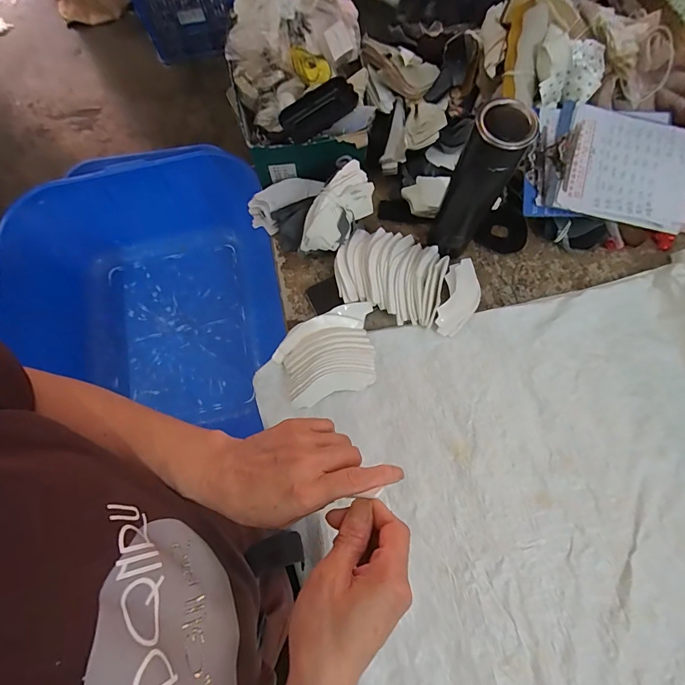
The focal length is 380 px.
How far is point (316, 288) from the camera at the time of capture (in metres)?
0.568

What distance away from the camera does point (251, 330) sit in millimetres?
824

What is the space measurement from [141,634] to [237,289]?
717 mm

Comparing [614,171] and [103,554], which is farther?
[614,171]

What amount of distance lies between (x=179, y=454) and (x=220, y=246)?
27.00 inches

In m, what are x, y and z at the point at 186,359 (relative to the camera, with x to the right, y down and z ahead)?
(-0.337, 0.037, 0.818)

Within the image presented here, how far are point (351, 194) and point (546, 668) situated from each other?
632 mm

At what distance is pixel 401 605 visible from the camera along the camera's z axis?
9.00 inches

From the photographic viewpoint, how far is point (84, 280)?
2.773 feet

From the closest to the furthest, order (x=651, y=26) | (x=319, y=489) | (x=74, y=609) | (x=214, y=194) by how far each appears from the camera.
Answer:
(x=74, y=609)
(x=319, y=489)
(x=651, y=26)
(x=214, y=194)

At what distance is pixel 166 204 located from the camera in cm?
80.7

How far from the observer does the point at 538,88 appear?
527 mm

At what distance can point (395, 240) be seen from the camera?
564 mm

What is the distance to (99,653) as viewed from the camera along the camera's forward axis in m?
0.171

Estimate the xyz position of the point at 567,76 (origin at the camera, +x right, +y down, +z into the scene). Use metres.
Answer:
(0.317, -0.374, 0.533)

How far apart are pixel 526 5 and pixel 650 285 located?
0.431 m

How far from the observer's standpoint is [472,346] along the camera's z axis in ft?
1.771

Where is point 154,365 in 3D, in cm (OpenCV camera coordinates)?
(-40.4, 5.0, 81.7)

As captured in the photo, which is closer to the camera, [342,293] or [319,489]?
[319,489]

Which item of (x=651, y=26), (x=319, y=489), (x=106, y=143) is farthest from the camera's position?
(x=106, y=143)

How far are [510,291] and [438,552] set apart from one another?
1.249 ft

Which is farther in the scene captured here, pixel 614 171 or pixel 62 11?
pixel 62 11

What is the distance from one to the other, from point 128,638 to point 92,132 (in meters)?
1.892
